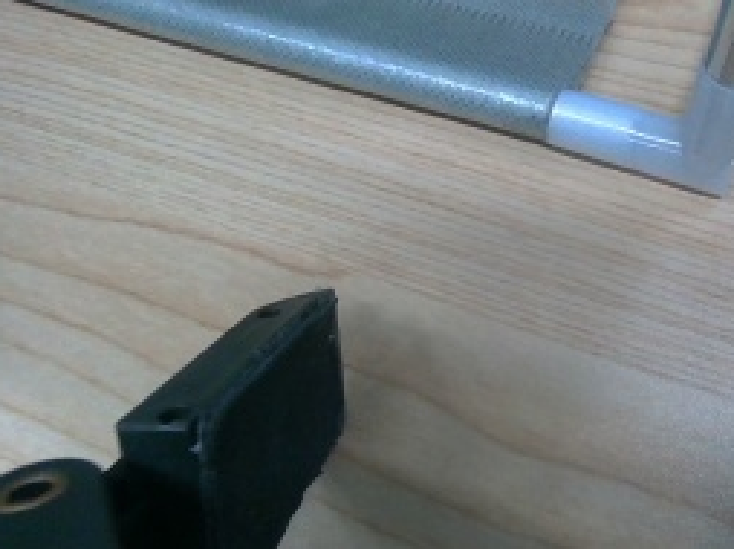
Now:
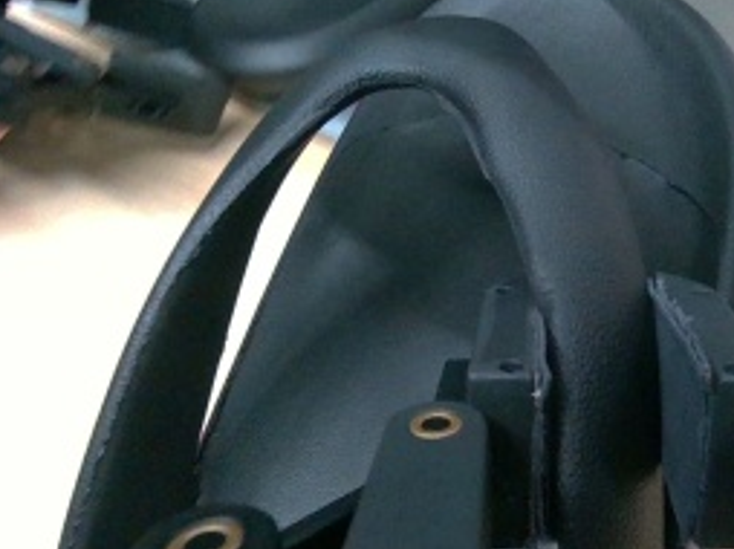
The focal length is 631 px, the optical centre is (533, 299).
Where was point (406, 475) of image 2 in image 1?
on the gripper
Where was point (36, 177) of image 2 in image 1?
out of view
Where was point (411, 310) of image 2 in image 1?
out of view
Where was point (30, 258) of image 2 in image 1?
out of view
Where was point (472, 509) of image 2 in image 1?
on the gripper
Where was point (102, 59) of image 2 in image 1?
out of view
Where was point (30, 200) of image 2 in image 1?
out of view
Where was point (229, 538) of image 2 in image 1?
on the gripper
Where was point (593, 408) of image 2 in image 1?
moved
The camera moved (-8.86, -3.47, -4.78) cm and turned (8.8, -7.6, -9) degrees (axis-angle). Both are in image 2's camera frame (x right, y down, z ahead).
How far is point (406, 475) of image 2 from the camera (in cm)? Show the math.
In image 1: it moves with the camera, so can't triangulate
Estimated depth ~ 6.2 cm
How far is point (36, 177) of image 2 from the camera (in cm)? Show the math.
In image 1: out of view, so can't triangulate
Estimated depth ~ 24.3 cm
